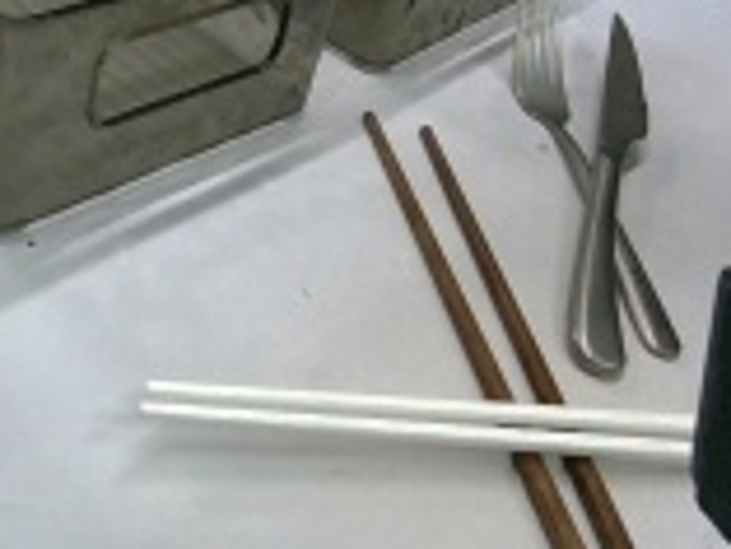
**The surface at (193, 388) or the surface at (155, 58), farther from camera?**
The surface at (155, 58)

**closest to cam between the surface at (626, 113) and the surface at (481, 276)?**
The surface at (481, 276)

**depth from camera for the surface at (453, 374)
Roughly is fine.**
31 centimeters

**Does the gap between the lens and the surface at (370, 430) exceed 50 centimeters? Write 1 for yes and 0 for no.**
0

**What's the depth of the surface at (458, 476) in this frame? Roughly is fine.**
28 centimeters

